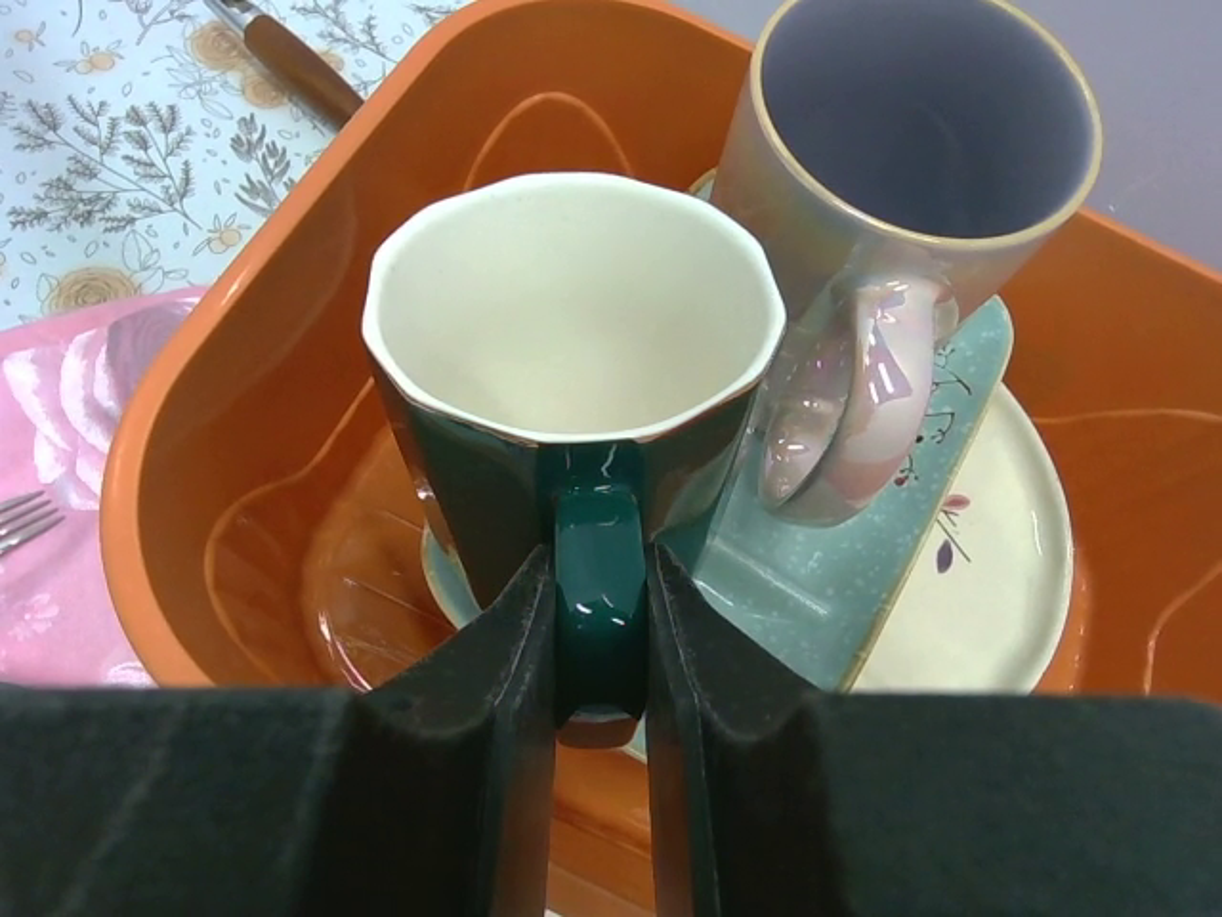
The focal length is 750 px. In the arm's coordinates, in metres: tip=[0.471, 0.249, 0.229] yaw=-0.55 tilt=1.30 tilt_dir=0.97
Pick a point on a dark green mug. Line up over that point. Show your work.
Dark green mug: pixel (499, 480)
Where the gripper would land: (604, 563)
Gap right in the picture ≈ -0.023 m
Gap up in the picture ≈ 0.011 m
Picture right, in the arm's axes = (cos(yaw), sin(yaw)) = (cos(-0.55), sin(-0.55)) = (0.853, -0.523)
Picture up, in the arm's axes = (-sin(yaw), cos(yaw)) = (0.523, 0.853)
Move = gap right × picture right + gap up × picture up = -0.023 × (0.853, -0.523) + 0.011 × (0.523, 0.853) = (-0.014, 0.021) m
Goal = tip + move = (0.471, 0.249) + (-0.014, 0.021) = (0.457, 0.270) m
Distance to move = √((-0.014)² + 0.021²) = 0.025 m
Lined up before moving (within 0.02 m)? 0.025 ≥ 0.02, so no
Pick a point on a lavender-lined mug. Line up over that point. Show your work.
Lavender-lined mug: pixel (917, 172)
Where the gripper would land: (604, 563)
Gap right in the picture ≈ 0.083 m
Gap up in the picture ≈ 0.113 m
Picture right, in the arm's axes = (cos(yaw), sin(yaw)) = (cos(-0.55), sin(-0.55)) = (0.853, -0.523)
Picture up, in the arm's axes = (-sin(yaw), cos(yaw)) = (0.523, 0.853)
Move = gap right × picture right + gap up × picture up = 0.083 × (0.853, -0.523) + 0.113 × (0.523, 0.853) = (0.130, 0.053) m
Goal = tip + move = (0.471, 0.249) + (0.130, 0.053) = (0.601, 0.302) m
Distance to move = √(0.130² + 0.053²) = 0.140 m
Lined up before moving (within 0.02 m)? 0.140 ≥ 0.02, so no
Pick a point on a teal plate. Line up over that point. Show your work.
Teal plate: pixel (898, 554)
Where the gripper would land: (604, 563)
Gap right in the picture ≈ 0.107 m
Gap up in the picture ≈ 0.029 m
Picture right, in the arm's axes = (cos(yaw), sin(yaw)) = (cos(-0.55), sin(-0.55)) = (0.853, -0.523)
Picture up, in the arm's axes = (-sin(yaw), cos(yaw)) = (0.523, 0.853)
Move = gap right × picture right + gap up × picture up = 0.107 × (0.853, -0.523) + 0.029 × (0.523, 0.853) = (0.106, -0.031) m
Goal = tip + move = (0.471, 0.249) + (0.106, -0.031) = (0.577, 0.218) m
Distance to move = √(0.106² + (-0.031)²) = 0.110 m
Lined up before moving (within 0.02 m)? 0.110 ≥ 0.02, so no
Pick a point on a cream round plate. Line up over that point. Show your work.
Cream round plate: pixel (993, 595)
Where the gripper would land: (604, 563)
Gap right in the picture ≈ 0.164 m
Gap up in the picture ≈ 0.027 m, ignoring height (the point only appears below the landing spot because of the viewpoint)
Picture right, in the arm's axes = (cos(yaw), sin(yaw)) = (cos(-0.55), sin(-0.55)) = (0.853, -0.523)
Picture up, in the arm's axes = (-sin(yaw), cos(yaw)) = (0.523, 0.853)
Move = gap right × picture right + gap up × picture up = 0.164 × (0.853, -0.523) + 0.027 × (0.523, 0.853) = (0.154, -0.063) m
Goal = tip + move = (0.471, 0.249) + (0.154, -0.063) = (0.625, 0.186) m
Distance to move = √(0.154² + (-0.063)²) = 0.166 m
Lined up before moving (within 0.02 m)? 0.166 ≥ 0.02, so no
